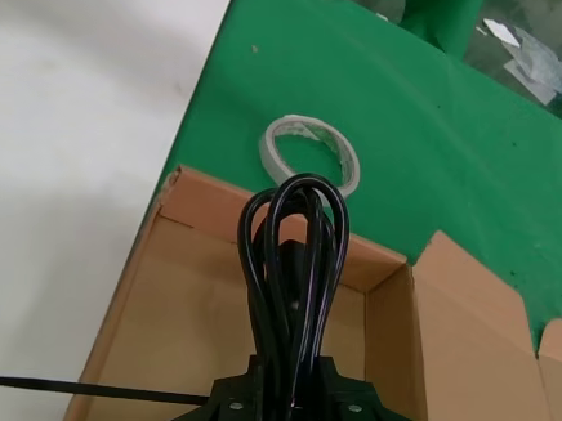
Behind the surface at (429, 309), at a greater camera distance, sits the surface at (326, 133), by 116 mm.
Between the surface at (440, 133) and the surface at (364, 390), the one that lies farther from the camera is the surface at (440, 133).
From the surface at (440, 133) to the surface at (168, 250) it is 377 mm.
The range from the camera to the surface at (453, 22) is 1270 mm.
